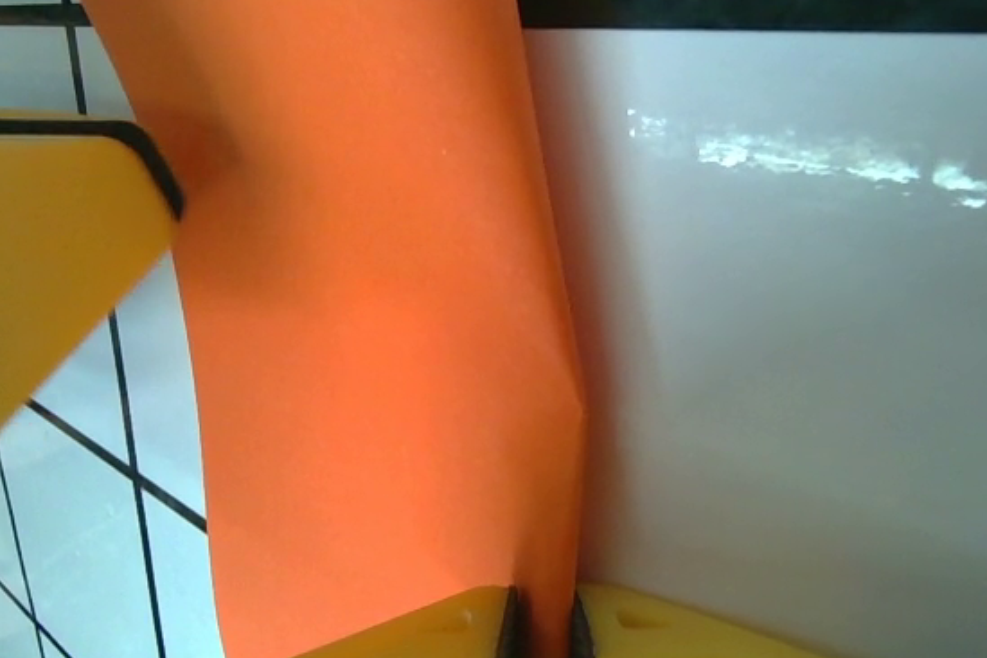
how far should the hand go to the side and up or down to be in front of the orange sheet near <322, 72>
A: right 29 millimeters, up 65 millimeters
B: left 29 millimeters, down 65 millimeters
C: left 29 millimeters, up 65 millimeters
D: right 29 millimeters, down 65 millimeters
C
Quick check: fingertips to the orange sheet near <322, 72>, along the approach axis, how far?
A: 15 millimeters
B: 28 millimeters
B
